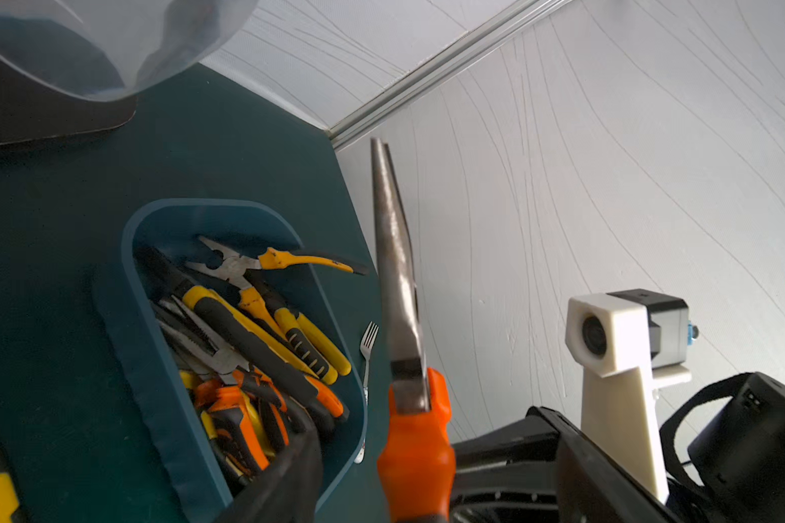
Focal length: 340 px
how much further forward from the gripper tips to the fork near <370, 334>
(in cm)
Answer: 35.4
Which way should I jog the tool to line it up with the fork near <370, 334>, left or right?
Answer: left
What advance is still needed to bring the fingertips level with the blue plastic box near <168, 223>? (in cm)
Answer: 18.2
